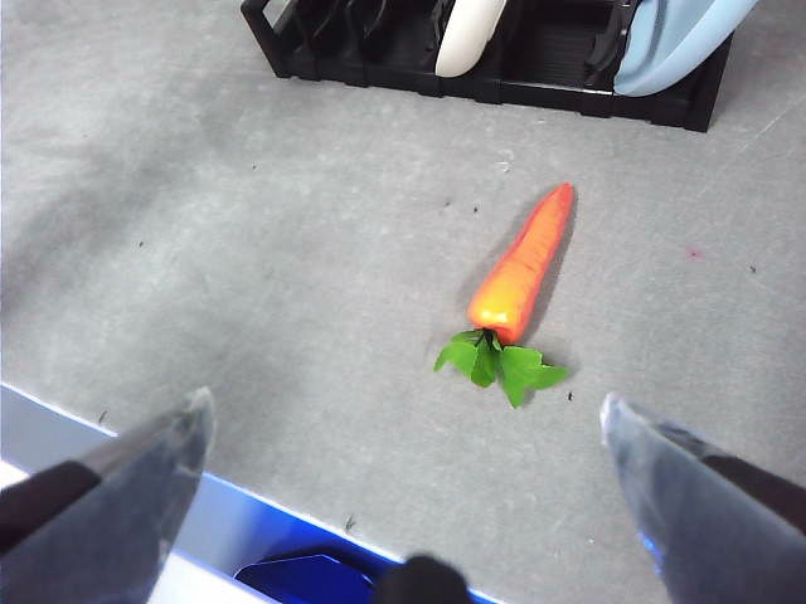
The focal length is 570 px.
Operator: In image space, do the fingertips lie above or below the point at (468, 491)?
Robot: Above
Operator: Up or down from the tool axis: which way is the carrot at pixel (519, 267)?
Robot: Down
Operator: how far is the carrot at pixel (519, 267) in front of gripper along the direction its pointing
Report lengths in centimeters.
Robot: About 24.7 cm
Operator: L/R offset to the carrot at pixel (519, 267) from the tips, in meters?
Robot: 0.072 m to the right
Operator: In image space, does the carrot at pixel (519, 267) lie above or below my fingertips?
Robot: Above
